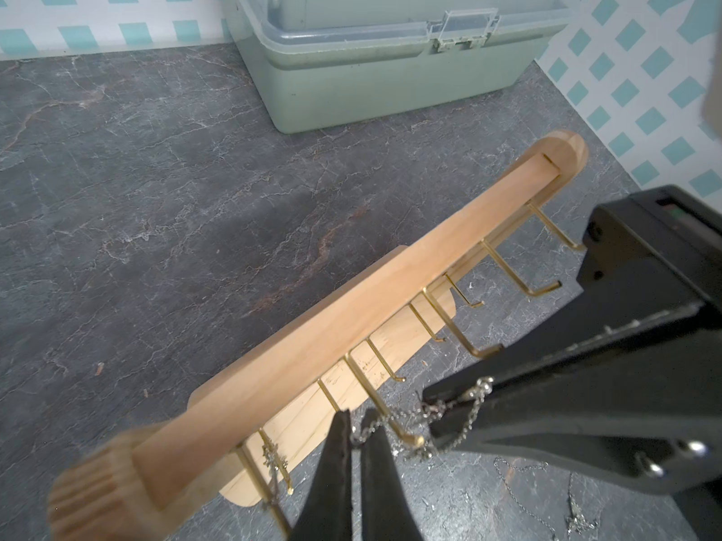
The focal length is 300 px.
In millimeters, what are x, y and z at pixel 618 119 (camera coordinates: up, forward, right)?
(249, 530, 451)

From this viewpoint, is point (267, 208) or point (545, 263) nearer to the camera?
point (267, 208)

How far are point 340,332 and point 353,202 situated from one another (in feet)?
0.848

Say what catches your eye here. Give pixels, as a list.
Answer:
- hook (369, 389)
- thin silver chain necklace (394, 416)

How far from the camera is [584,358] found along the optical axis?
0.307 feet

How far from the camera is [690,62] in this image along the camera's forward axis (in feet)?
1.433

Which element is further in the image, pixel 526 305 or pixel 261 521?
pixel 526 305

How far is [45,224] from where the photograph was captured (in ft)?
0.838

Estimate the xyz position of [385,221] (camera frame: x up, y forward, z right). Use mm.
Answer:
(53, 341, 27)

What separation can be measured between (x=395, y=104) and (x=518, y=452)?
0.383 m

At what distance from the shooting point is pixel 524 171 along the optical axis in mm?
151

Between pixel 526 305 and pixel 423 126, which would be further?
pixel 423 126

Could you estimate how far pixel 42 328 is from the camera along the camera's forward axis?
228 mm

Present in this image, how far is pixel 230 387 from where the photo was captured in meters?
0.084

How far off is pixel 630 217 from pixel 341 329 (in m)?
0.107

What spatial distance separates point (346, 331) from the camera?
0.326 feet

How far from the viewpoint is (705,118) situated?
0.442 metres

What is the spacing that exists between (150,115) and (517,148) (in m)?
0.477
